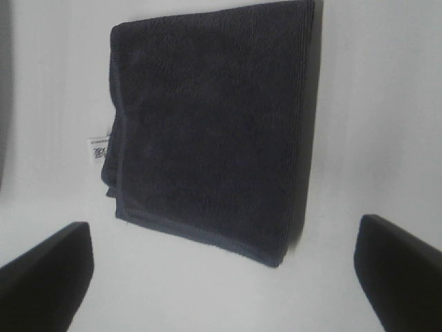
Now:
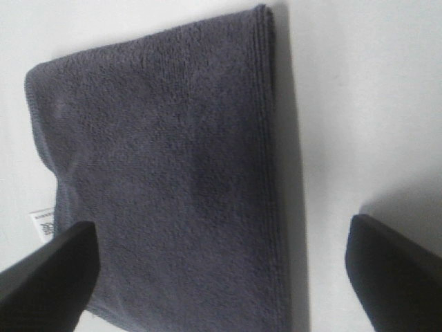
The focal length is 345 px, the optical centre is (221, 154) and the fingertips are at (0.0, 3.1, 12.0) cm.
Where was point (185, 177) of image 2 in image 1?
[238, 103]
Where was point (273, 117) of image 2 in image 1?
[308, 62]
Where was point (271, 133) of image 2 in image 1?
[305, 72]
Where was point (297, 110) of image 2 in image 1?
[320, 62]
